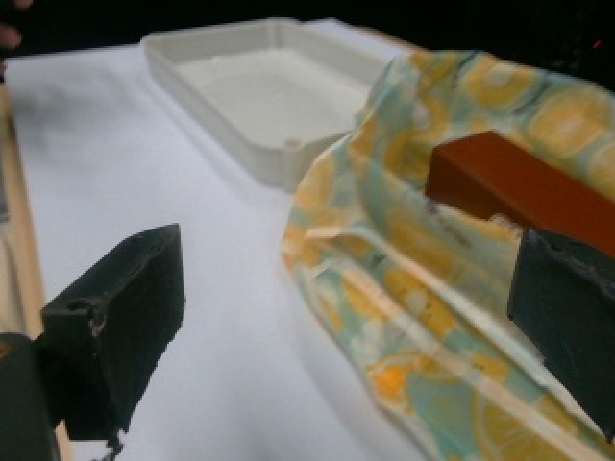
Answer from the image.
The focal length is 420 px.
the bag seen at (398,279) camera depth (cm) = 22.0
nearer item, the box seen at (560,204) vs the spot at (542,25) = box seen at (560,204)
the spot at (118,250) depth (cm) = 8.0
closest to lens, the spot at (173,156) or the spot at (408,256) = spot at (408,256)
depth of the spot at (479,423) (cm) = 16.6
